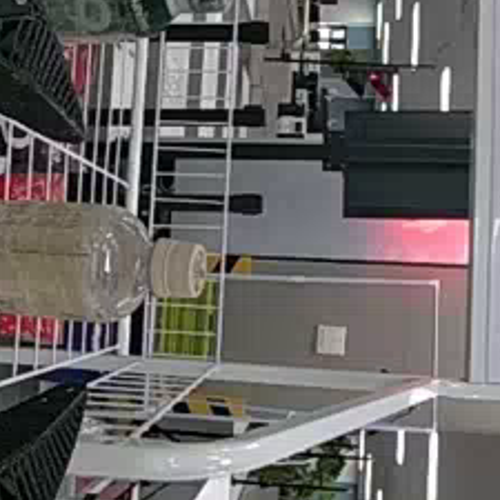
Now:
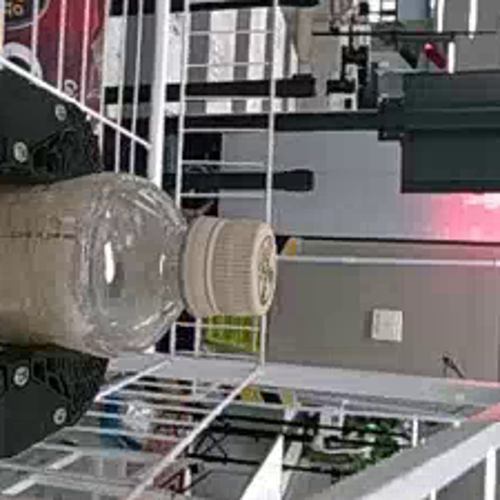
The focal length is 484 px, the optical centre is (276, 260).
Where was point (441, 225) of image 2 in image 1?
[381, 247]
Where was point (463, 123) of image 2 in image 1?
[396, 157]
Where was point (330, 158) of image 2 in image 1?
[280, 185]
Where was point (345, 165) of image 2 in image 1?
[293, 189]
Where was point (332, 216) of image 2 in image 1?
[280, 237]
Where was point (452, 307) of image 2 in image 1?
[391, 323]
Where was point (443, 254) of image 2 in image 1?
[383, 274]
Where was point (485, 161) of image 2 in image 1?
[416, 191]
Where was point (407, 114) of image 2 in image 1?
[348, 147]
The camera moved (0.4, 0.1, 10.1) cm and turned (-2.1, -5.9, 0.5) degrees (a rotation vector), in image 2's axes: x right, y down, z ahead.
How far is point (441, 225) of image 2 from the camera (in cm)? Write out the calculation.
In image 1: (381, 247)
Lens distortion: small
Corrected for the turn = (381, 247) rotated by (2.1, 5.9, -0.5) degrees = (435, 227)
Disparity in x = 435 - 441 = -6 px, too small to triangulate
Depth: about 194.9 cm
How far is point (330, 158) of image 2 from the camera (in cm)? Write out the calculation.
In image 1: (280, 185)
Lens distortion: small
Corrected for the turn = (280, 185) rotated by (2.1, 5.9, -0.5) degrees = (330, 166)
Disparity in y = 166 - 158 = 8 px, too small to triangulate
Depth: about 207.9 cm
